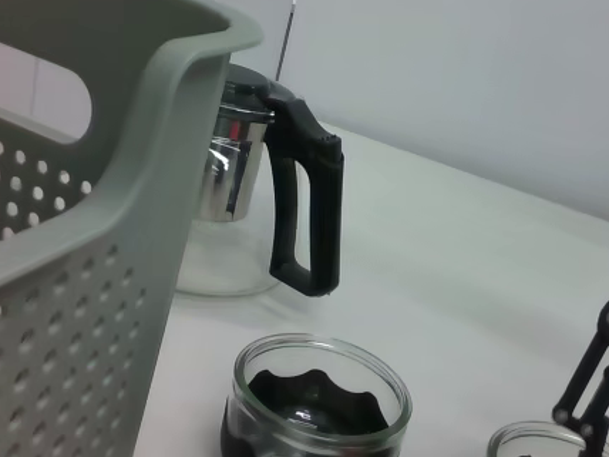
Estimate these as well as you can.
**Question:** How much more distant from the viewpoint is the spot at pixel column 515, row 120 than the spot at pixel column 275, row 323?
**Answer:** Approximately 33.4 cm.

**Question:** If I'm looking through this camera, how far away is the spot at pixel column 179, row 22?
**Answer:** Close to 26.9 cm.

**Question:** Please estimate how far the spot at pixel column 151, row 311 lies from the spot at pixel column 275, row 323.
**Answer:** roughly 24.0 cm

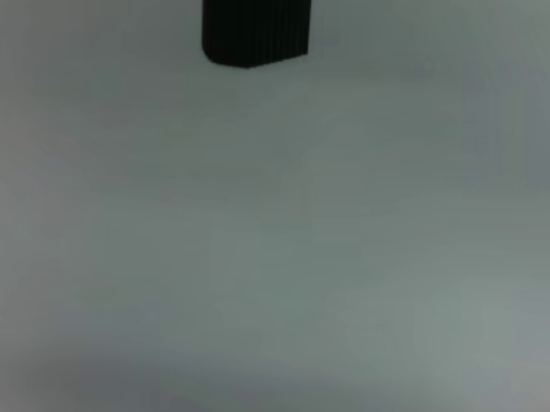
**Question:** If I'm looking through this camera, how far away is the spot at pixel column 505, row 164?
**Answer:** Close to 22.1 cm.

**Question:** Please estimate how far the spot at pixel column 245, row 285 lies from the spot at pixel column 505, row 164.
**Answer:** roughly 6.5 cm

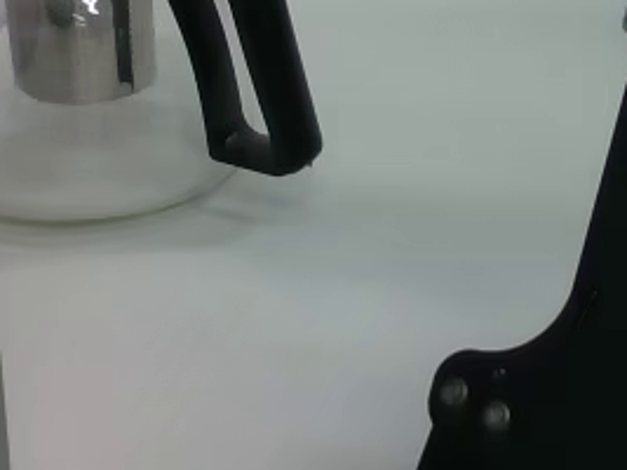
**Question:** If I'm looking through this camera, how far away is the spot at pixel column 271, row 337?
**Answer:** Close to 44.2 cm.

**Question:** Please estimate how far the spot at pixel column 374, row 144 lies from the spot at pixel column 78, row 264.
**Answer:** roughly 13.5 cm

